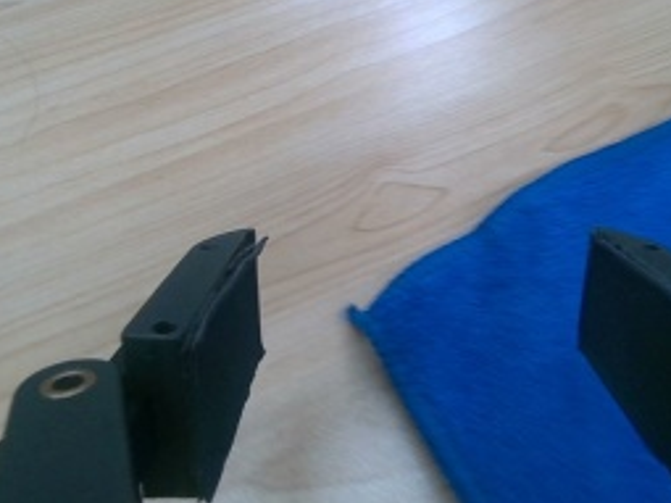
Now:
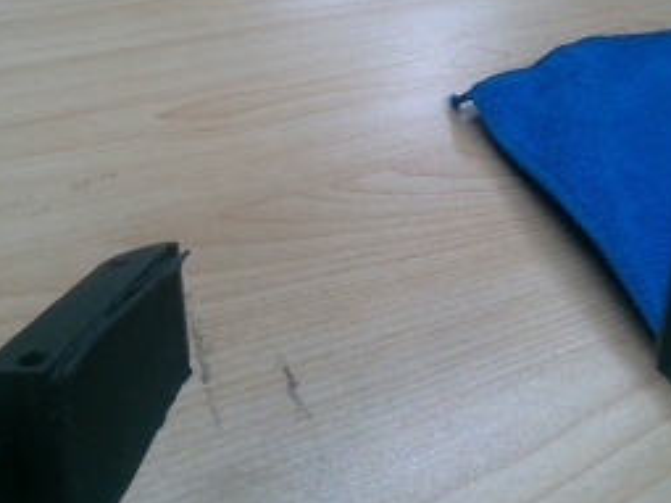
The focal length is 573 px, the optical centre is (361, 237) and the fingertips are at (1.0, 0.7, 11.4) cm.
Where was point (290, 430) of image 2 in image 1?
out of view
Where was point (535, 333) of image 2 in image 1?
out of view
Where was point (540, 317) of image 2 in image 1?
out of view
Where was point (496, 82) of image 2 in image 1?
[411, 283]
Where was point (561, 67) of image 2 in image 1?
[515, 234]
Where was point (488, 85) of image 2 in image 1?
[396, 297]
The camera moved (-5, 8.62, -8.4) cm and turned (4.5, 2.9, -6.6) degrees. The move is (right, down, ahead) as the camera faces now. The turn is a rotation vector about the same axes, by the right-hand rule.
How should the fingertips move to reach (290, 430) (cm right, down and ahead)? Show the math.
Match in image 1: out of view, so can't triangulate
Estimated depth ~ 14.6 cm
Right of the camera = (x - centre x) * depth / focal length = (290 - 361) * 14.6 / 573 = -1.8 cm
Down from the camera = (y - centre y) * depth / focal length = (430 - 237) * 14.6 / 573 = 4.9 cm
Offset = (right, down, depth) - fingertips = (-1.8, 4.9, 14.6) - (1.0, 0.7, 11.4) = (-2.8, 4.2, 3.2) cm
Is that point where the fingertips would close? no
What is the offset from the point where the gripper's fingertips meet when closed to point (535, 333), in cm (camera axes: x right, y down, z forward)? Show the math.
Match in image 1: out of view, so can't triangulate
Estimated depth ~ 17.1 cm
Right of the camera = (x - centre x) * depth / focal length = (535 - 361) * 17.1 / 573 = 5.2 cm
Down from the camera = (y - centre y) * depth / focal length = (333 - 237) * 17.1 / 573 = 2.9 cm
Offset = (right, down, depth) - fingertips = (5.2, 2.9, 17.1) - (1.0, 0.7, 11.4) = (4.2, 2.2, 5.7) cm
Is that point where the fingertips would close? no
